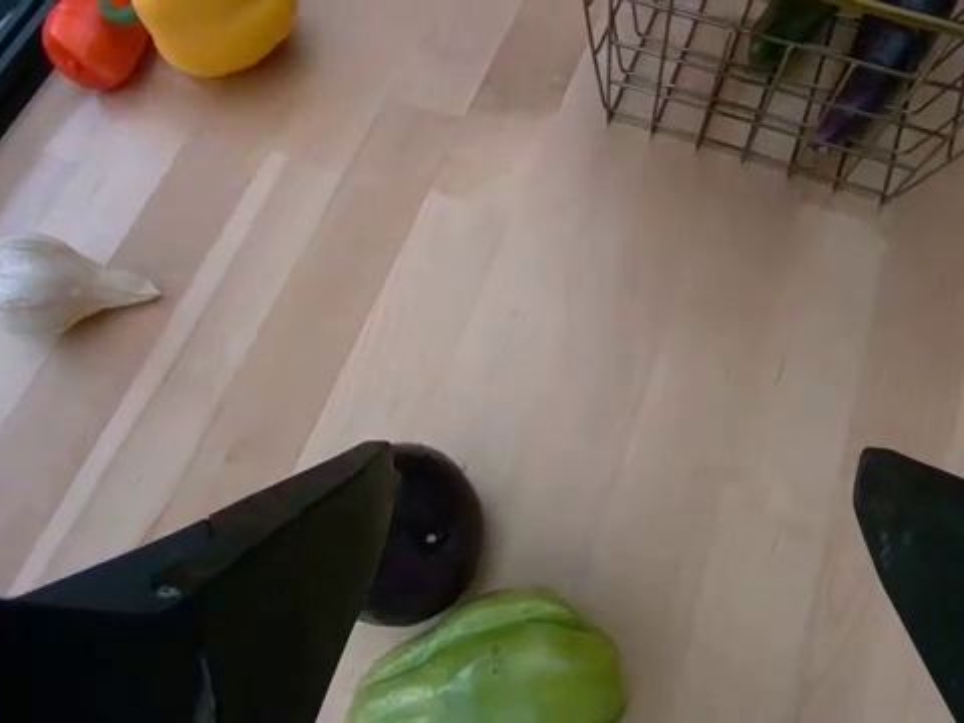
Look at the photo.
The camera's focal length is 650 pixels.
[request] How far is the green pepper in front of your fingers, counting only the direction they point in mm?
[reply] The green pepper is 75 mm ahead.
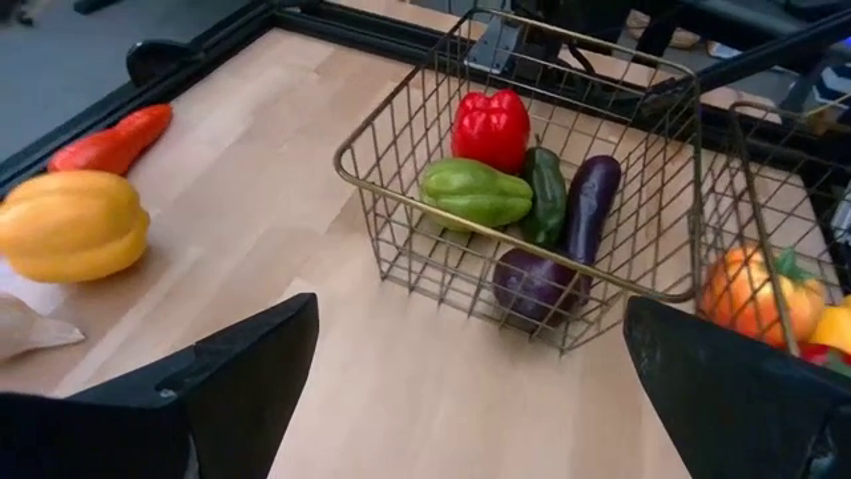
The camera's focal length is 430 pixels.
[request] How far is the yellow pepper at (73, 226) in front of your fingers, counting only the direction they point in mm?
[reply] The yellow pepper at (73, 226) is 170 mm ahead.
